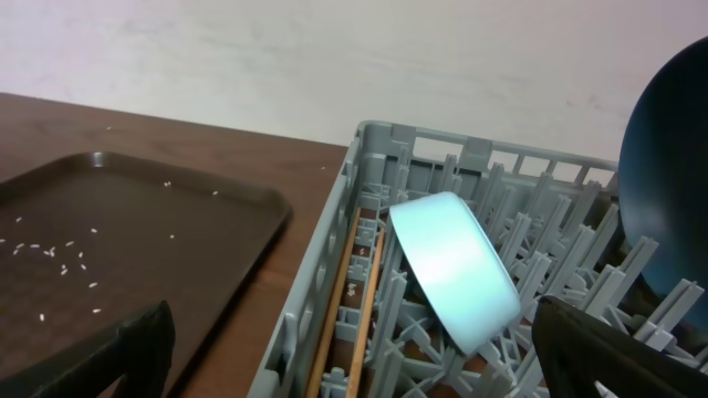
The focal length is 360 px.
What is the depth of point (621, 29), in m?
0.493
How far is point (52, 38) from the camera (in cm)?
58.1
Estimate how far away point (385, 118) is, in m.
0.591
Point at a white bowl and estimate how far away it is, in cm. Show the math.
Location: (462, 278)
Endpoints: (419, 199), (494, 334)
Size in pixels = sqrt((494 - 419)^2 + (334 - 199)^2) = 154 px
True size ≈ 9.7 cm
Depth = focal length * true size / size in pixels = 360 * 9.7 / 154 = 22.7 cm
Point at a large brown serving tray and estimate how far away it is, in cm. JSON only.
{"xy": [100, 191], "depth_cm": 41.3}
